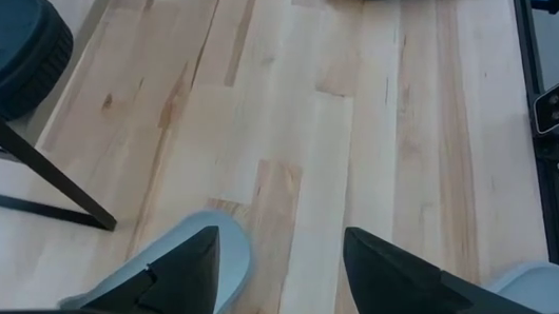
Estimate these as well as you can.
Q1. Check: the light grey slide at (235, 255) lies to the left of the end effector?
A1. yes

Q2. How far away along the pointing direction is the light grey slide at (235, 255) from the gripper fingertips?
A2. 14.3 centimetres

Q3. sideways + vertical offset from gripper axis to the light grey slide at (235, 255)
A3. 2.4 centimetres left; 9.5 centimetres down

